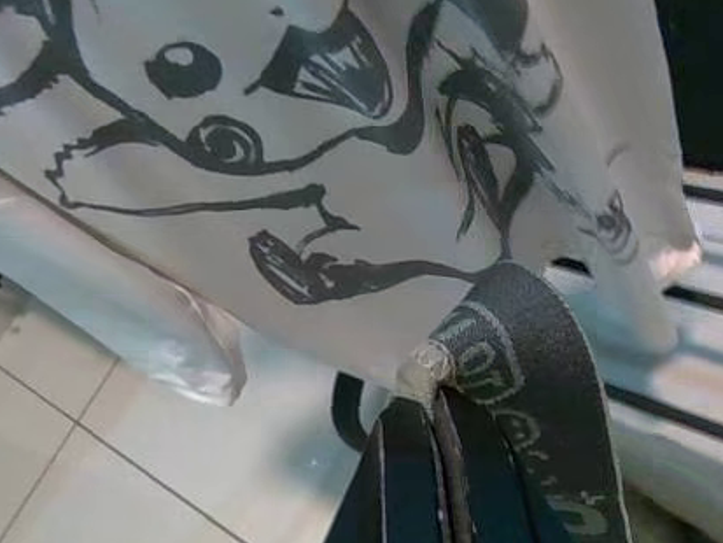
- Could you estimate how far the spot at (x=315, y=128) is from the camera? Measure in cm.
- Around 40.7 centimeters
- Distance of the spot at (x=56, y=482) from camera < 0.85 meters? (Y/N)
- N
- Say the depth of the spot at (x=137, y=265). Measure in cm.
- Around 45.3 centimeters
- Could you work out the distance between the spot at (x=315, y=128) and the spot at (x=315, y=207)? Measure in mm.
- Around 68 millimeters
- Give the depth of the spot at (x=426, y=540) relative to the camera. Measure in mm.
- Around 77 millimeters
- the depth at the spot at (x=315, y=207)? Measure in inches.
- Around 18.2 inches
